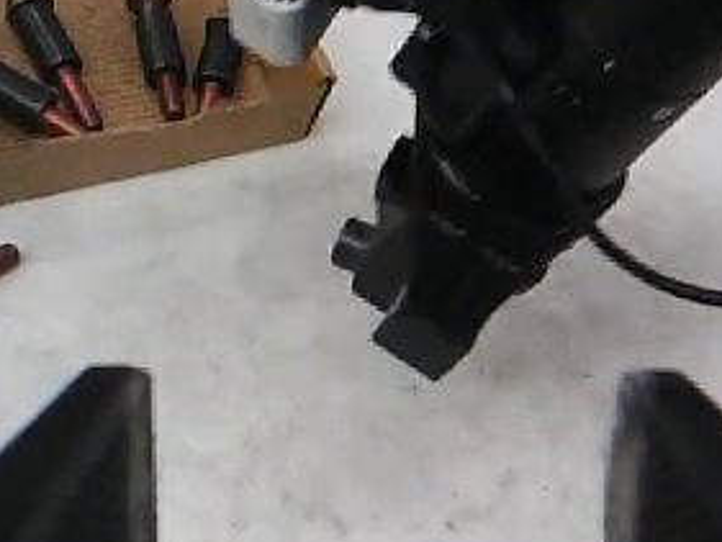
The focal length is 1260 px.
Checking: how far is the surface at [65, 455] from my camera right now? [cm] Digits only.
9.7
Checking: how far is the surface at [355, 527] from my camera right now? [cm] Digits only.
45.6
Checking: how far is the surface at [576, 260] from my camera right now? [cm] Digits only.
55.3
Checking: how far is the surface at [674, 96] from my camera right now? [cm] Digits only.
31.1
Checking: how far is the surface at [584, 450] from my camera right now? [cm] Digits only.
50.0
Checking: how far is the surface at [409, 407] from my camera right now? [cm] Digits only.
48.9
